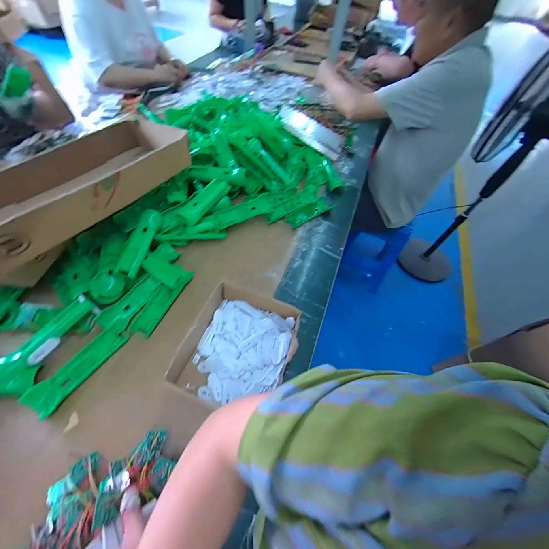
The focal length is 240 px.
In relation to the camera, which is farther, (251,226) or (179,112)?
(179,112)

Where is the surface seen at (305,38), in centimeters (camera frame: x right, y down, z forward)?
(21.8, -164.3, 166.0)

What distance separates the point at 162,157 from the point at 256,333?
1.324 feet

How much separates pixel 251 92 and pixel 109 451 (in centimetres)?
129.3

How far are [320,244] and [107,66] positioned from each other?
1.223 m

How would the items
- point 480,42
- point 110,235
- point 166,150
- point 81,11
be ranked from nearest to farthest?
point 166,150
point 110,235
point 480,42
point 81,11

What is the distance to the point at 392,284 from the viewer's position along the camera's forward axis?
1.639m

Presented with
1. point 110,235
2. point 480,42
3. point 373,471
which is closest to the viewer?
point 373,471

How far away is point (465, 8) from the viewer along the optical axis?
23.49 inches

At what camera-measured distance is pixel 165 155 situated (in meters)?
0.491

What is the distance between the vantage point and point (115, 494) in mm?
304

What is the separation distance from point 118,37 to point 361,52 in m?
1.359

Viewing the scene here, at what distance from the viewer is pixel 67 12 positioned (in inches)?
38.80

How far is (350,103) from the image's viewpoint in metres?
0.806

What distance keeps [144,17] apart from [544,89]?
1665 millimetres

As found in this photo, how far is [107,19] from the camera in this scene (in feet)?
3.300

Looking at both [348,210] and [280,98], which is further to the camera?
[280,98]

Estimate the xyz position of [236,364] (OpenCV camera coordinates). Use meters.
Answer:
(-0.069, 0.164, 0.434)

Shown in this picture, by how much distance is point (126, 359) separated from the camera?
0.439 metres

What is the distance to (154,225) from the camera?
54.7cm

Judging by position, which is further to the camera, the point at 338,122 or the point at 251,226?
the point at 338,122

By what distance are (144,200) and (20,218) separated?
0.243 m

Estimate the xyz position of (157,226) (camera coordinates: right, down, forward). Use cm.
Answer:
(-27.2, -11.1, 55.4)
